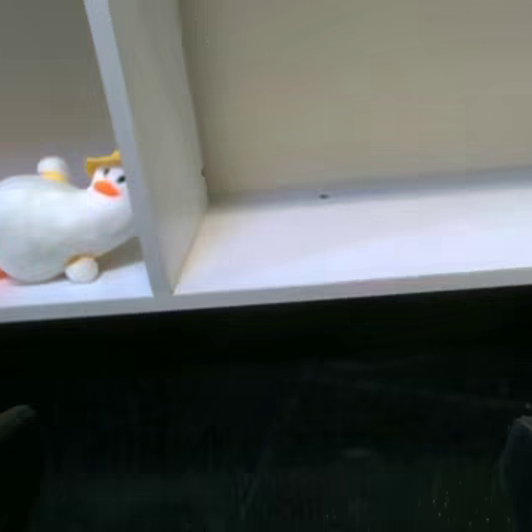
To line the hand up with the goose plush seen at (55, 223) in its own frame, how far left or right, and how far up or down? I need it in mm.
Shift 154 mm left and 54 mm down.
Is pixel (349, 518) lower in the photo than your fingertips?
Yes.
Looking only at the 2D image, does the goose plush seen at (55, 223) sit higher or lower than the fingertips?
The goose plush seen at (55, 223) is higher in the 2D image.
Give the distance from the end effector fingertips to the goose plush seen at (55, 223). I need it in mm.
It measures 281 mm.
